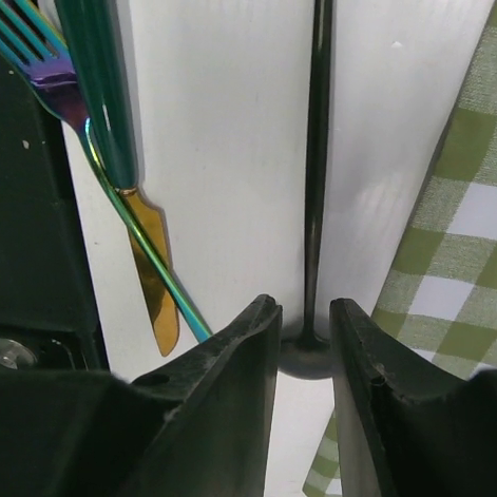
If the fork at [42, 60] is to end up where the thin black utensil at [305, 350] is now, must it go right or left in the camera view? -> Right.
With a barrier placed midway between the fork at [42, 60] and the thin black utensil at [305, 350], which side of it in the image, left or right, would the arm reach to grab the fork at [42, 60]? -> Left.
